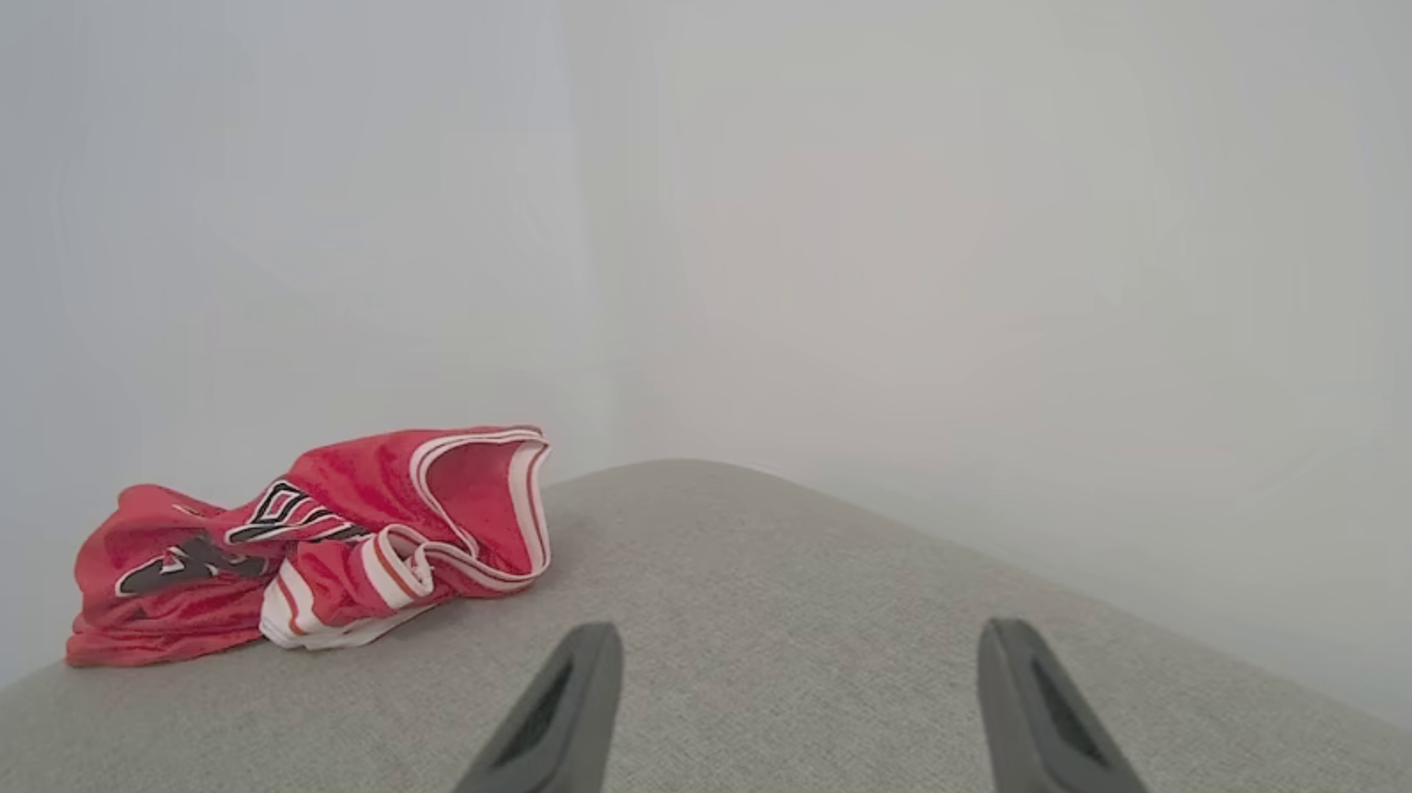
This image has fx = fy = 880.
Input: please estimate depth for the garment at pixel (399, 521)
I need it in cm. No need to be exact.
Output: around 45 cm
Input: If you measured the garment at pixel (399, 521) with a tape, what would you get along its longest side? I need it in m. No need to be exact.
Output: around 0.22 m
